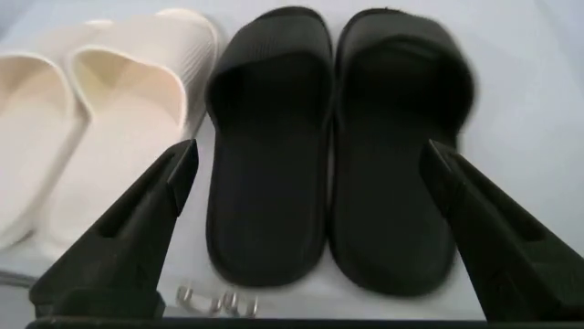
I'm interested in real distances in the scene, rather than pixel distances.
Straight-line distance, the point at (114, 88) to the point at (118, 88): 0.4 centimetres.
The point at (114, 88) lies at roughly 31.6 centimetres from the camera.
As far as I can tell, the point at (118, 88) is 31.6 centimetres from the camera.
